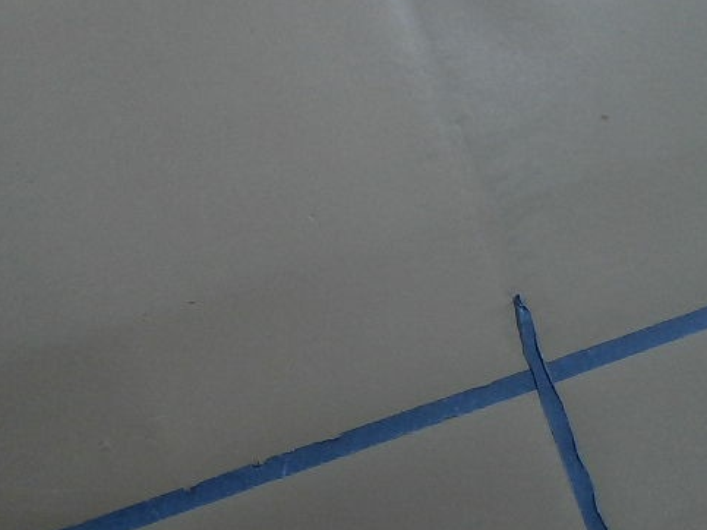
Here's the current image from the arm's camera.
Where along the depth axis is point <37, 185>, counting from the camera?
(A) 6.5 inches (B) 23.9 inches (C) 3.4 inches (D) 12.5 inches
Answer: (D) 12.5 inches
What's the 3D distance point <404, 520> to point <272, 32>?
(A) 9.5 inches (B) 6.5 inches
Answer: (A) 9.5 inches
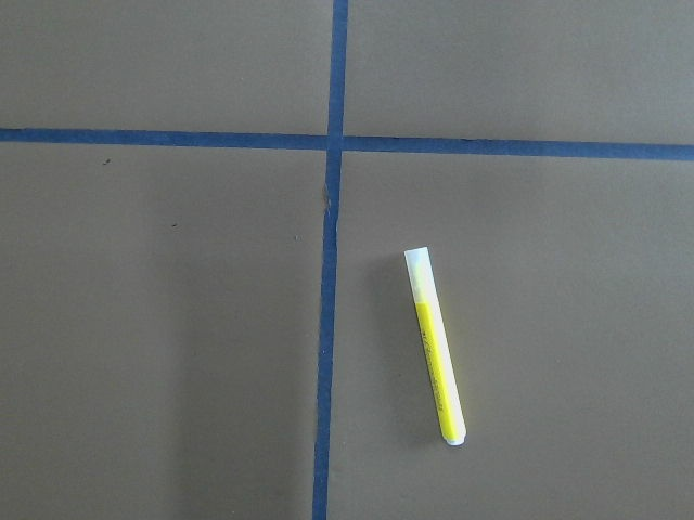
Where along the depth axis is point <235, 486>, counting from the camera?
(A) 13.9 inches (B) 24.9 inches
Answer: (A) 13.9 inches
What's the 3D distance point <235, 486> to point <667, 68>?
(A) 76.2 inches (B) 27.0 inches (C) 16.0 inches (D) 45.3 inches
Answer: (C) 16.0 inches
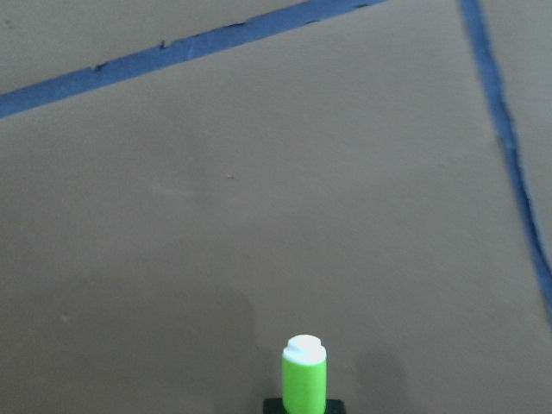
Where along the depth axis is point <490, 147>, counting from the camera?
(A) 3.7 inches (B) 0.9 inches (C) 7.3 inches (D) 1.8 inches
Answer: (C) 7.3 inches
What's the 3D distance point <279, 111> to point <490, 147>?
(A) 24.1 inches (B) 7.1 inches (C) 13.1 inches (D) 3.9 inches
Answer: (D) 3.9 inches
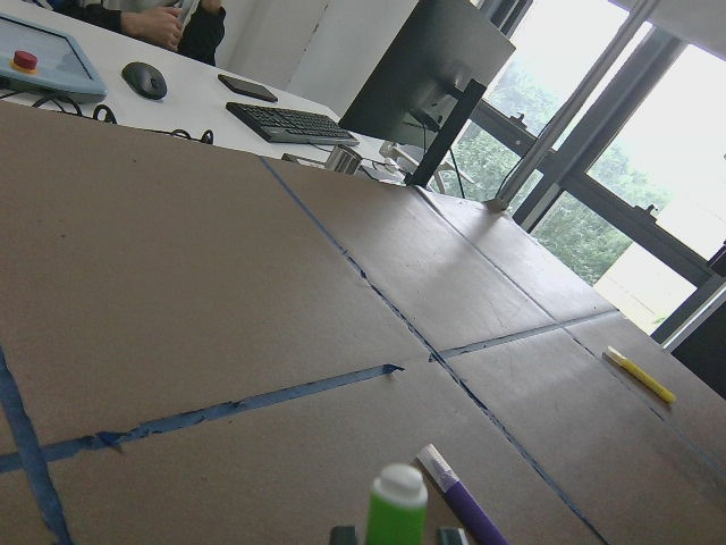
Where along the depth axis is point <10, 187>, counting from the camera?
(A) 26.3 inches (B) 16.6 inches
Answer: (B) 16.6 inches
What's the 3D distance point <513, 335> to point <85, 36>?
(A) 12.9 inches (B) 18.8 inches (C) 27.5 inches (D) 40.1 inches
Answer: (D) 40.1 inches
